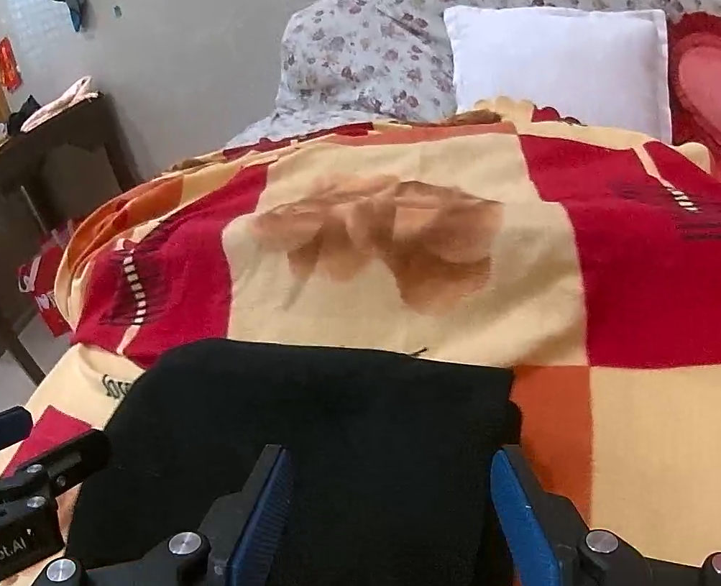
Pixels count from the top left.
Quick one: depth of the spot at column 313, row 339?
~11.6 in.
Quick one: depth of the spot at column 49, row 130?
~49.0 in.
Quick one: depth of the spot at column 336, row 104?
~35.7 in.
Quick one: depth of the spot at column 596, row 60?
~22.9 in.
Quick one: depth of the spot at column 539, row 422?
~8.4 in.
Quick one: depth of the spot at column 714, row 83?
~20.4 in.
